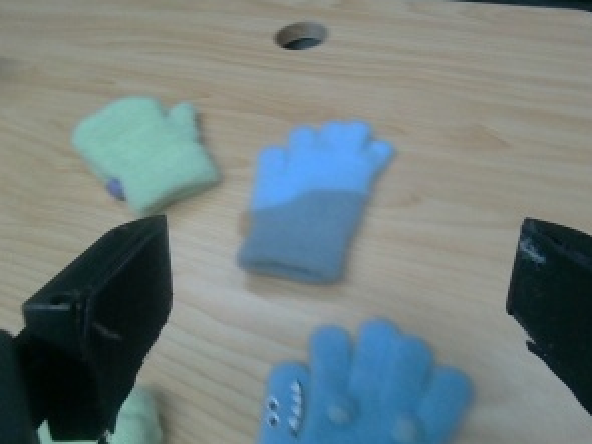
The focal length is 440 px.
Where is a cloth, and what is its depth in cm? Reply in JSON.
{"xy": [135, 141], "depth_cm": 30.3}
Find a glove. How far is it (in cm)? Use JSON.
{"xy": [316, 175], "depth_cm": 27.8}
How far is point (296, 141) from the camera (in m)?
0.30
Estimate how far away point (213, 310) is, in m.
0.24
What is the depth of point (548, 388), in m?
0.20
